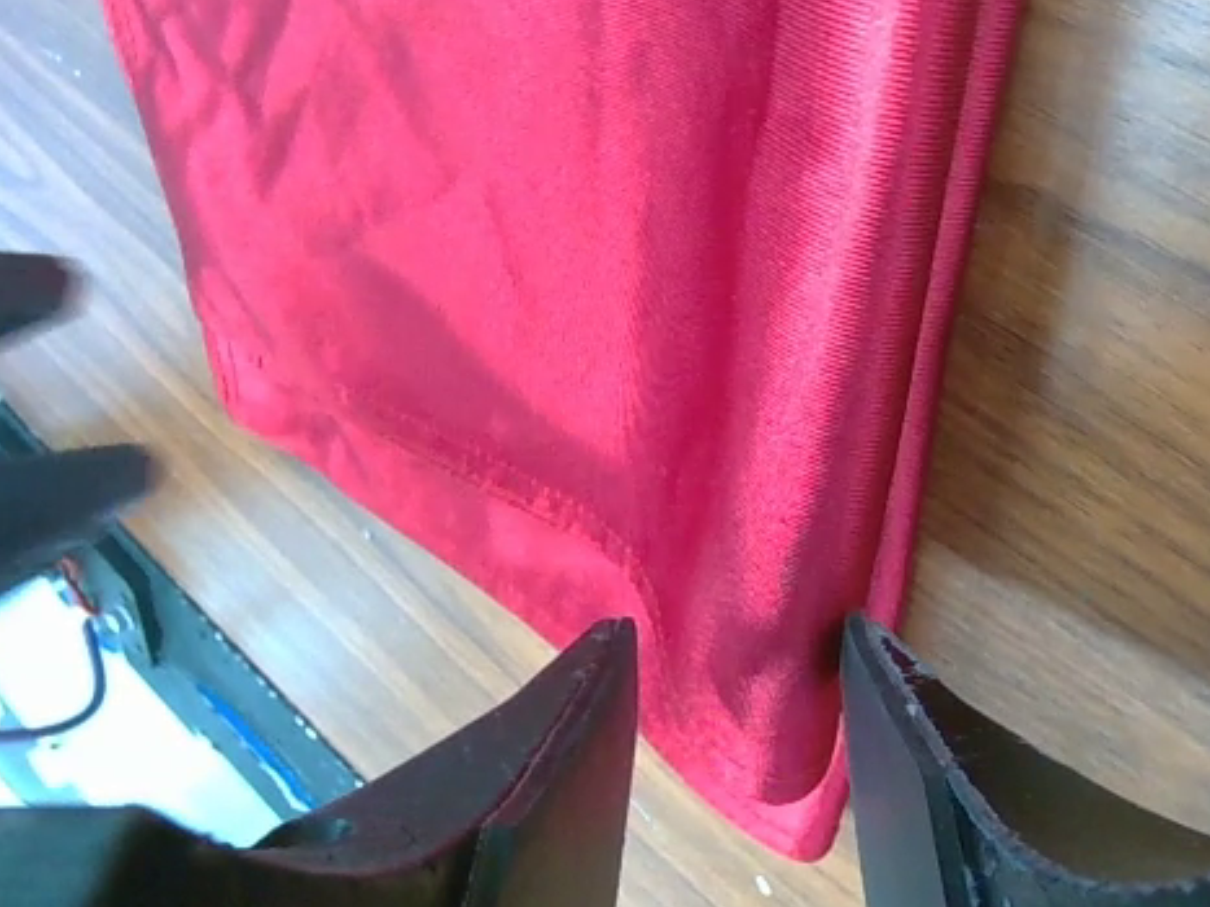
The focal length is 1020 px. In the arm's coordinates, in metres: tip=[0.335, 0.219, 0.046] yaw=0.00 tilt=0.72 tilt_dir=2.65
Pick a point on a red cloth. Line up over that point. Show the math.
Red cloth: at (573, 180)
Where the gripper would land: (794, 589)
Error right in the picture ~ -0.059 m
Error up in the picture ~ 0.051 m
Picture right, in the arm's axes = (cos(yaw), sin(yaw)) = (cos(0.00), sin(0.00)) = (1.000, 0.000)
Picture up, in the arm's axes = (-sin(yaw), cos(yaw)) = (0.000, 1.000)
Move = error right * picture right + error up * picture up = -0.059 * (1.000, 0.000) + 0.051 * (0.000, 1.000) = (-0.059, 0.051) m
New position = tip + move = (0.335, 0.219) + (-0.059, 0.051) = (0.276, 0.270) m
Distance to move = sqrt((-0.059)**2 + 0.051**2) = 0.078 m
Lined up before moving (within 0.02 m)? 0.078 >= 0.02, so no
